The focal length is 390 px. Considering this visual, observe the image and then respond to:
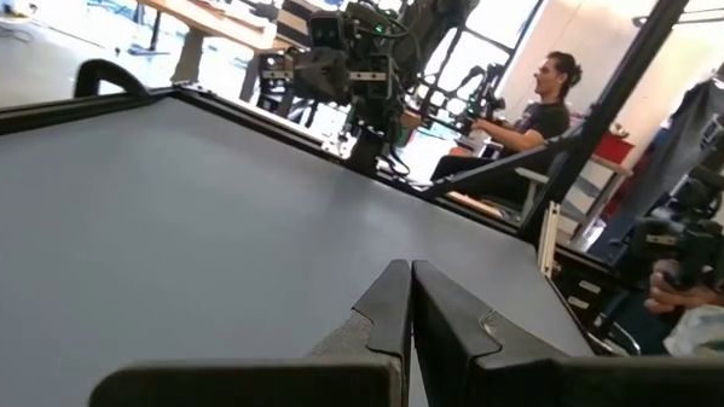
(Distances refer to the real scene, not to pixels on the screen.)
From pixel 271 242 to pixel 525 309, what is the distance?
35.6cm

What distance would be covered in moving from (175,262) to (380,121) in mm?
473

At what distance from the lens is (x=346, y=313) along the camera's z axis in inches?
14.92

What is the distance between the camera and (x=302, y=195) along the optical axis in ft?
1.922

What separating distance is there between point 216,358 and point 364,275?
8.12 inches

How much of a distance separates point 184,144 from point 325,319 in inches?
14.59

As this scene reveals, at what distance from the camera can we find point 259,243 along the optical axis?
42.9 centimetres

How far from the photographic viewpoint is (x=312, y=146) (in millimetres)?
781

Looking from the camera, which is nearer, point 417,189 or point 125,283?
point 125,283

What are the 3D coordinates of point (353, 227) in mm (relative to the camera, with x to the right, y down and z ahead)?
(-12, 34, 557)

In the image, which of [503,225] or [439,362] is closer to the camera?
[439,362]

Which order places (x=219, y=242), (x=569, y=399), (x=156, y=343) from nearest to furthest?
(x=569, y=399) < (x=156, y=343) < (x=219, y=242)

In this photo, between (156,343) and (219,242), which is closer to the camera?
(156,343)

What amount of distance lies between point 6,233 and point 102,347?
0.436ft

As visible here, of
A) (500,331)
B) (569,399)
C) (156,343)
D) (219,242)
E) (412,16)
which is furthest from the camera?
(412,16)

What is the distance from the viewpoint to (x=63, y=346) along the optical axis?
9.51 inches

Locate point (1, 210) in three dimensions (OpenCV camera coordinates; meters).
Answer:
(-0.290, 0.006, 0.320)

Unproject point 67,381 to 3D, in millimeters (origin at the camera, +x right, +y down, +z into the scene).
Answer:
(-169, 102, 224)

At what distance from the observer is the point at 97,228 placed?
349 millimetres

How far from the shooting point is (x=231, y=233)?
425 millimetres

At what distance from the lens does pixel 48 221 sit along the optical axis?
33.2 cm

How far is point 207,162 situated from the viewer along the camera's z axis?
0.558 meters

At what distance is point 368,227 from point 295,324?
256mm
